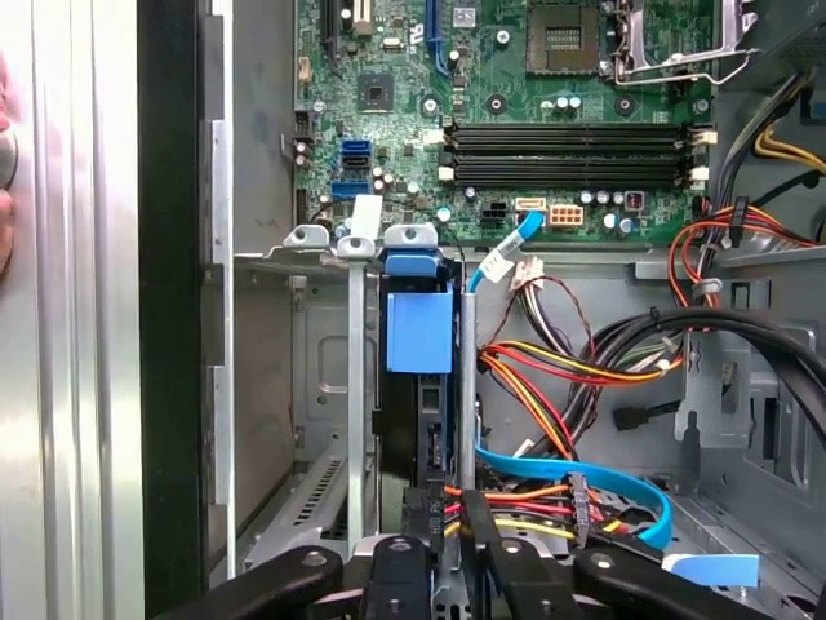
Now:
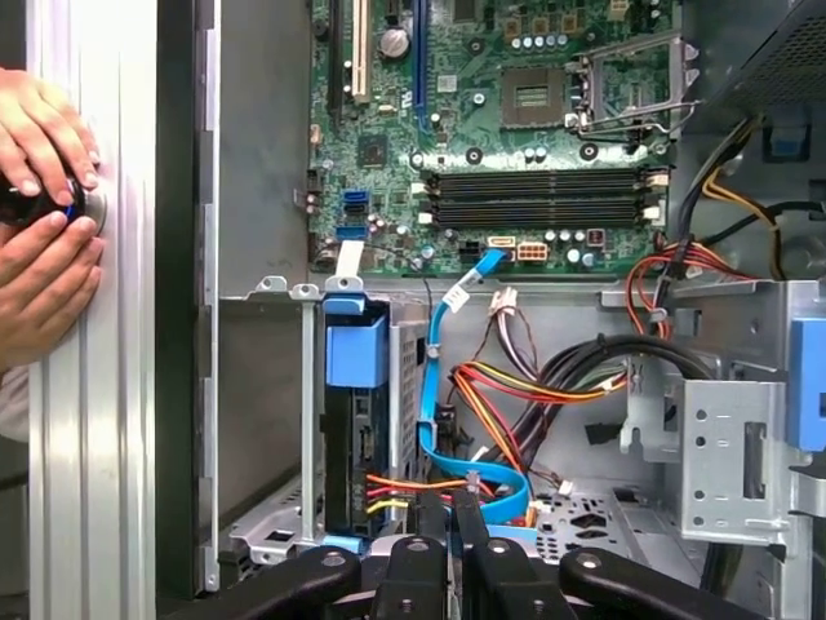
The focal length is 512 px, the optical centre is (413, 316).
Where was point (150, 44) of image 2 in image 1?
out of view
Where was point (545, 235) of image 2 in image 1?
[580, 197]
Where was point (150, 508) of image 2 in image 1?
[87, 532]
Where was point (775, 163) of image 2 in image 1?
[814, 126]
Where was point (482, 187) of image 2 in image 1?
[507, 141]
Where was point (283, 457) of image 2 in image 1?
[276, 465]
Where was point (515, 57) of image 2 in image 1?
out of view
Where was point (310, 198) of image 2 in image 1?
[300, 146]
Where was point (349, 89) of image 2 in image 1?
[349, 16]
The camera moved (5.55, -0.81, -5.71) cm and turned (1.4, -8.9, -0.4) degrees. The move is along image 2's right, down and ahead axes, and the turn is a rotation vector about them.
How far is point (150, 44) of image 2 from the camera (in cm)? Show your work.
In image 1: out of view, so can't triangulate
Estimated depth: about 41.7 cm
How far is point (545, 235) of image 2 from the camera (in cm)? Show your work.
In image 1: (580, 197)
Lens distortion: small
Corrected for the turn = (580, 197) rotated by (-1.4, 8.9, 0.4) degrees = (673, 204)
Disparity in x = 673 - 545 = 128 px
Pixels from centre = 673 - 413 = 260 px
Depth = (focal length * move right - pixels from centre * move ahead) / disparity = (512 * 5.55 - 260 * (-5.71)) / 128 = (2841.6 - (-1484.6)) / 128 = 4326.2 / 128 = 33.8 cm
